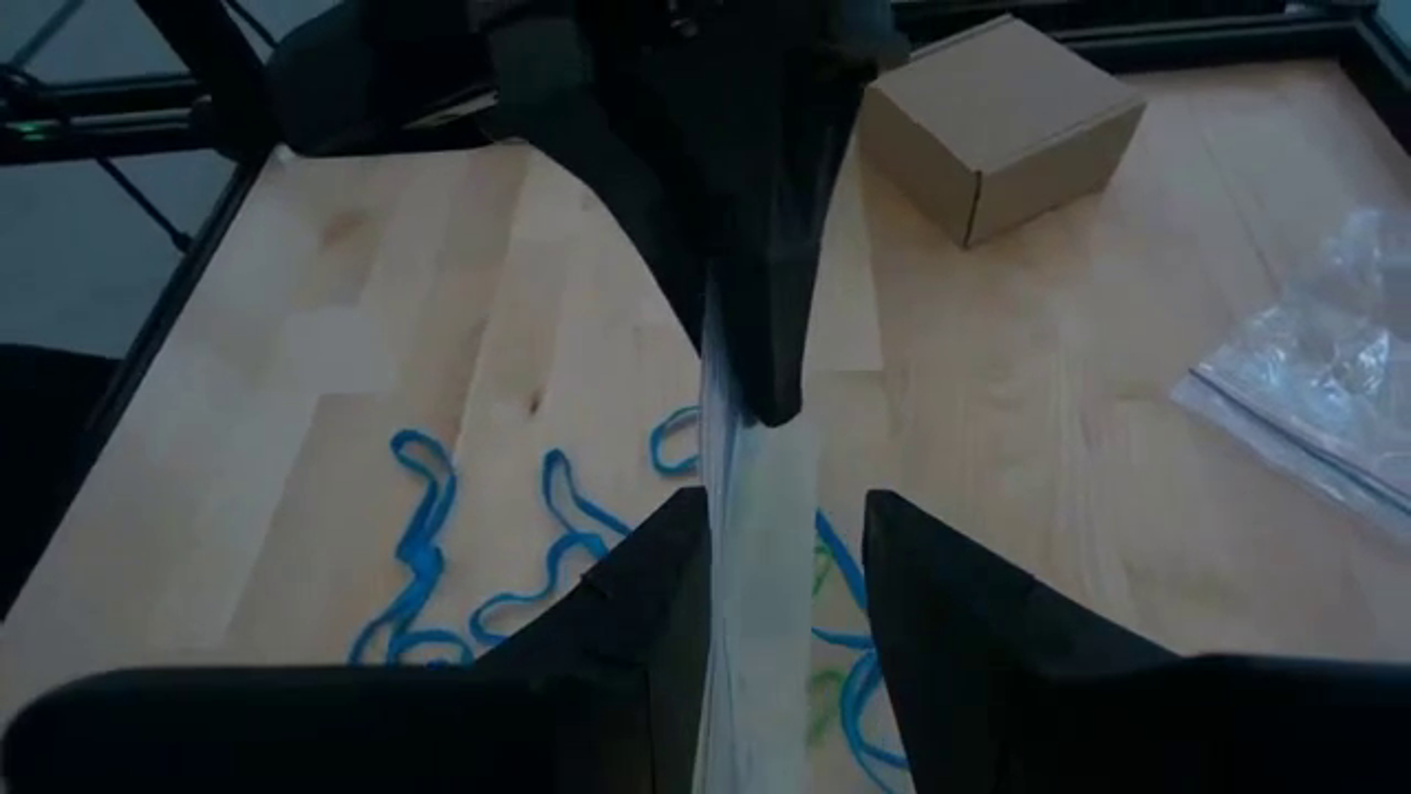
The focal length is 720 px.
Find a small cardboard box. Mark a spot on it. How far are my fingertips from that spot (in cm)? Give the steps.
Where the fingertips would meet: pixel (781, 522), depth ≈ 10.9 cm
Small cardboard box: pixel (1004, 122), depth ≈ 36.9 cm
Forward = object depth − fingertip depth = 36.9 − 10.9 = 26.0 cm
Right of the fingertips ≈ 14.1 cm
Down from the fingertips ≈ -16.2 cm
Straight-line distance = √(forward² + right² + down²) = √(26.0² + 14.1² + (-16.2)²) = 33.7 cm
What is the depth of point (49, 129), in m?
0.554
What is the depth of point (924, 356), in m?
0.358
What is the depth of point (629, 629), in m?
0.065
